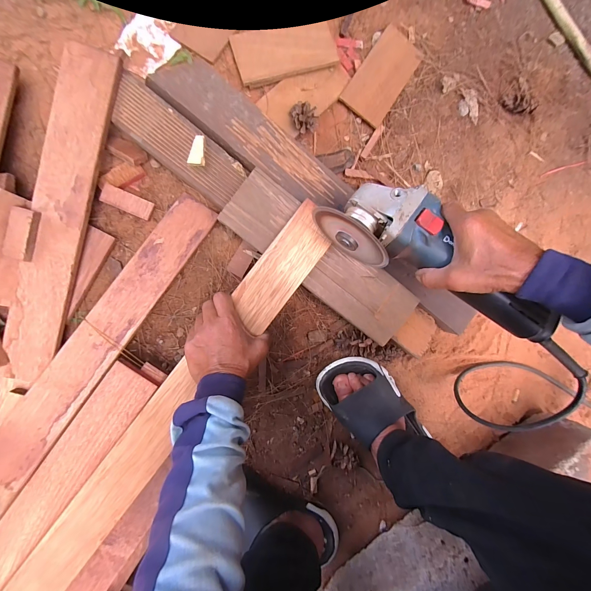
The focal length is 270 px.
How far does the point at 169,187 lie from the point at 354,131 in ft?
1.037

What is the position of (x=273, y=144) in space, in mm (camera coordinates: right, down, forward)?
(-32, -218, 386)

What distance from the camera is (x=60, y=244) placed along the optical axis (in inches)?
14.27

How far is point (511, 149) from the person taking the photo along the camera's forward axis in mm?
476

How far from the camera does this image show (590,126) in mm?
496

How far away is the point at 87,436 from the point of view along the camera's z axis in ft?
1.191

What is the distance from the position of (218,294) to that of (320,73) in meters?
0.394

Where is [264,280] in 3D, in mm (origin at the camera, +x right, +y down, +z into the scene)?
(-42, -21, 365)

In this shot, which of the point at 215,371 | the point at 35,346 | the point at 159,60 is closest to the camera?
the point at 215,371

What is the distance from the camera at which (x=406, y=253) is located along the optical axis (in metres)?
0.303

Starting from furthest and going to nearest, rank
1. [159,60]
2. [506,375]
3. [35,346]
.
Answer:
[506,375] > [159,60] > [35,346]

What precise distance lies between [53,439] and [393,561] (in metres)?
0.515

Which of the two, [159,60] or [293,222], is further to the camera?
[159,60]

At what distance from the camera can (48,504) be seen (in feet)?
1.182

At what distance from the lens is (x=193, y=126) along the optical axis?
37.9cm

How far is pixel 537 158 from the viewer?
48.1 cm

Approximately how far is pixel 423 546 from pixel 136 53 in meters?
0.863

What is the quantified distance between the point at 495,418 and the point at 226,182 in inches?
23.39

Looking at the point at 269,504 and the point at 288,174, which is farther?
the point at 269,504

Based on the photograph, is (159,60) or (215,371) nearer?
(215,371)

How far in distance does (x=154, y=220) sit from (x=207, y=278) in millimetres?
119

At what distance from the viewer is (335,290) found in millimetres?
389

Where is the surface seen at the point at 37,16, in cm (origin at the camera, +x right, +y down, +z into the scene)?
(-38.7, -41.9, 40.2)
